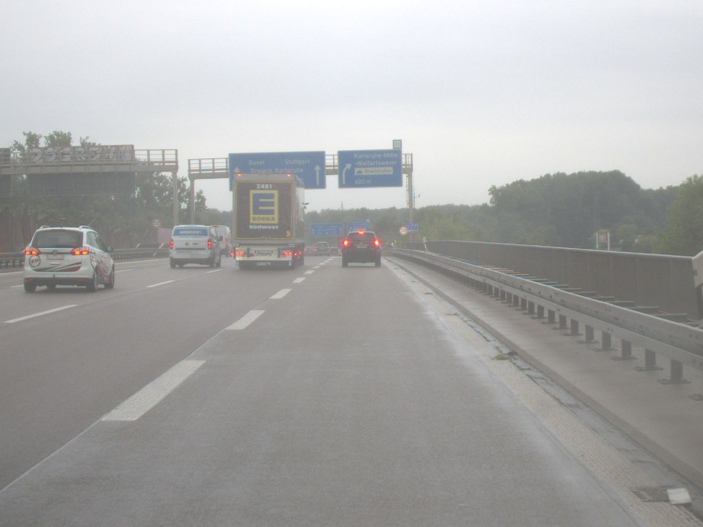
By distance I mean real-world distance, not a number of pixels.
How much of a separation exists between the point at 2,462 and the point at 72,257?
91.8ft

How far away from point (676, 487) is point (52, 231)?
30114 millimetres

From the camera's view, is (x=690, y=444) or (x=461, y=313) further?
(x=461, y=313)

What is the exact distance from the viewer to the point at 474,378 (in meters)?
16.9

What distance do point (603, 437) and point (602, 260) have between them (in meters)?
14.2

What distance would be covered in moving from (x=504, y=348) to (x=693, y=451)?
1022 cm

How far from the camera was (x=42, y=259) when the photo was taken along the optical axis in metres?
38.3

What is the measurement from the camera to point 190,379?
649 inches

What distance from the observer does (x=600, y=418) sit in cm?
1279

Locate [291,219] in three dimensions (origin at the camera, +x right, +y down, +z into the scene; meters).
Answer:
(-2.47, -1.81, 65.07)

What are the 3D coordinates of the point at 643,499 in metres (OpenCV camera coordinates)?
(1.69, 1.36, 9.20)

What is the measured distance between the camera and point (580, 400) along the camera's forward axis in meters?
14.4

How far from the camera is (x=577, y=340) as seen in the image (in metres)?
20.3

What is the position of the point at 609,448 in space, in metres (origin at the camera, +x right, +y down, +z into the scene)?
(1.80, 1.29, 11.14)

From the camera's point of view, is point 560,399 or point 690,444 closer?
point 690,444

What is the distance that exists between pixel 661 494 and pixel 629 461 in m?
1.22

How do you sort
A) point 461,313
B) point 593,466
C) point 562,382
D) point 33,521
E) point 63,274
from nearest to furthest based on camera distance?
point 33,521 < point 593,466 < point 562,382 < point 461,313 < point 63,274

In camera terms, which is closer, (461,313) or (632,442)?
(632,442)

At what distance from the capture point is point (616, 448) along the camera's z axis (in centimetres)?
1132

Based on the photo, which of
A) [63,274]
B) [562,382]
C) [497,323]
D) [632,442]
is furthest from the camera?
[63,274]

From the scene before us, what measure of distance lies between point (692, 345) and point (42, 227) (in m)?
28.6

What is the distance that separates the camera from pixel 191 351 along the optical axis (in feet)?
66.3

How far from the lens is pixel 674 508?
8.93 m
